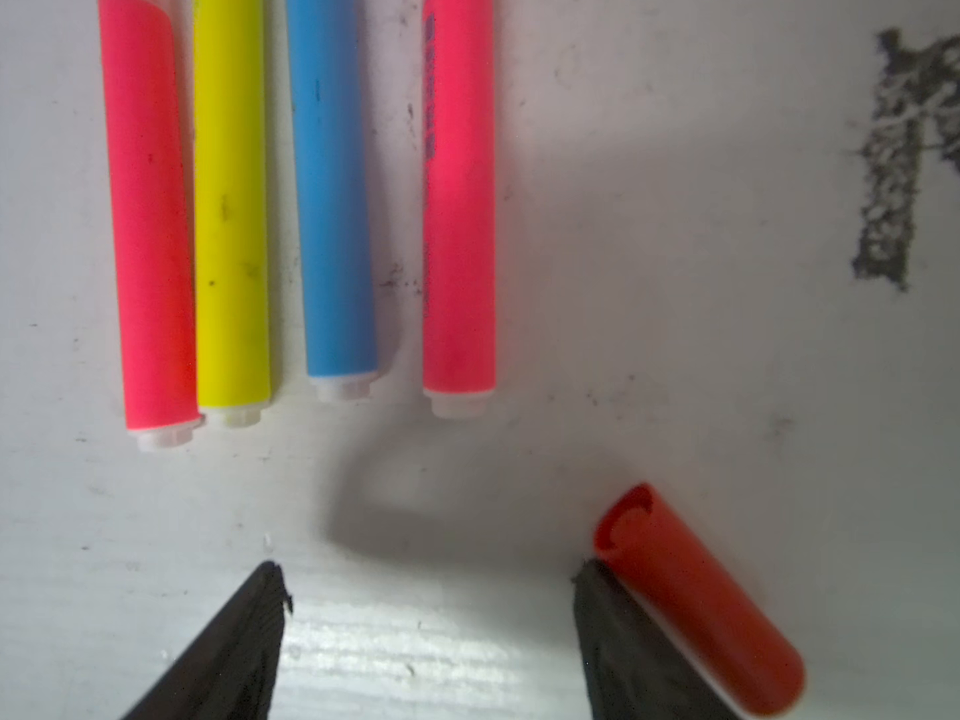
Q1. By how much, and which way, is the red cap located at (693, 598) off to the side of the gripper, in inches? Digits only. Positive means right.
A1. 2.1

